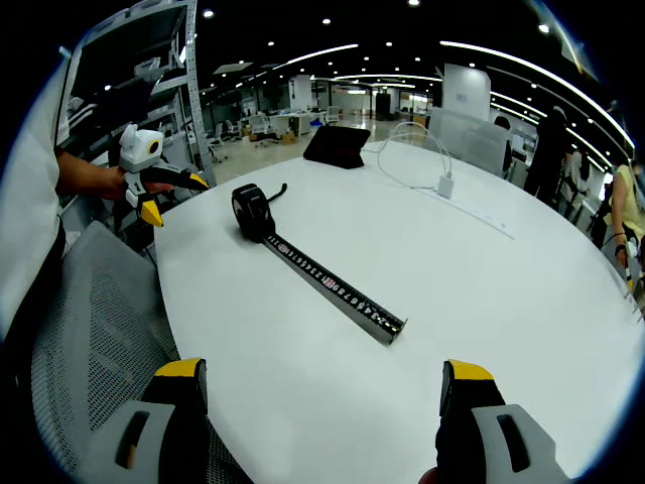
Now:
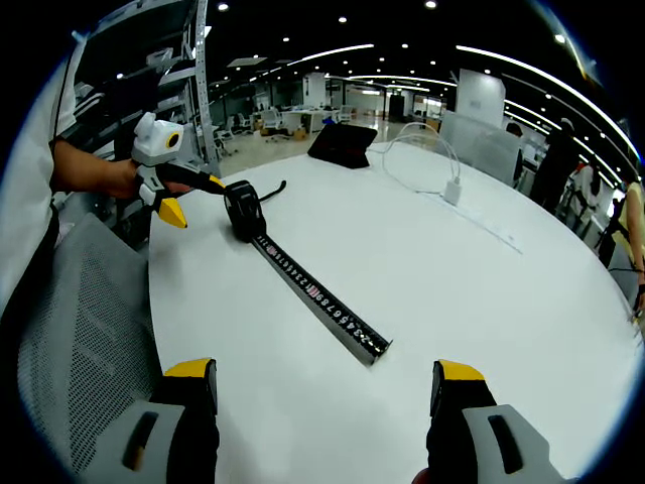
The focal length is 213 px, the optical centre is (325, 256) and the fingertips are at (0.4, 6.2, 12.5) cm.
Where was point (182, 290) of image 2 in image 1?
[195, 291]
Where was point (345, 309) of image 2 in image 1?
[361, 296]
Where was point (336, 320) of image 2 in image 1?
[353, 306]
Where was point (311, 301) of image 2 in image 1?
[328, 292]
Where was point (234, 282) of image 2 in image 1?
[250, 280]
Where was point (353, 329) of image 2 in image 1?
[370, 313]
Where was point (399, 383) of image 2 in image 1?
[416, 359]
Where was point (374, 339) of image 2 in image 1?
[390, 320]
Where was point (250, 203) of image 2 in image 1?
[260, 204]
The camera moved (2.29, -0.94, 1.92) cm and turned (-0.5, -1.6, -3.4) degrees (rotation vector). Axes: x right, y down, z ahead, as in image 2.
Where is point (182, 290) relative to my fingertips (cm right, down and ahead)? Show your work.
Match in image 1: (195, 291)
Lens distortion: too large to triangulate
Estimated depth ≈ 24.4 cm
Right of the camera ≈ -19.6 cm
Down from the camera ≈ 4.7 cm
Offset = (right, down, depth) - fingertips = (-19.6, 4.7, 24.4) - (0.4, 6.2, 12.5) = (-20.0, -1.5, 11.9) cm
Between the fingers? no
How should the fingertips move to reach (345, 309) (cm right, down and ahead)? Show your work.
Match in image 1: (361, 296)
Lens distortion: small
Without the rotation = (361, 296) rotated by (0.5, 1.6, 3.4) degrees = (365, 297)
Disparity in x = 365 - 345 = 20 px
Pixels from centre = 365 - 325 = 40 px
Depth = (focal length × move right - pixels from centre × move ahead) / disparity = (213 × 2.29 - 40 × 1.92) / 20 = (487.77 - 76.8) / 20 = 410.97 / 20 = 20.5 cm
Right of the camera = (x - centre x) × depth / focal length = (345 - 325) × 20.5 / 213 = 1.9 cm
Down from the camera = (y - centre y) × depth / focal length = (309 - 256) × 20.5 / 213 = 5.1 cm
Offset = (right, down, depth) - fingertips = (1.9, 5.1, 20.5) - (0.4, 6.2, 12.5) = (1.5, -1.1, 8.0) cm
Between the fingers? no
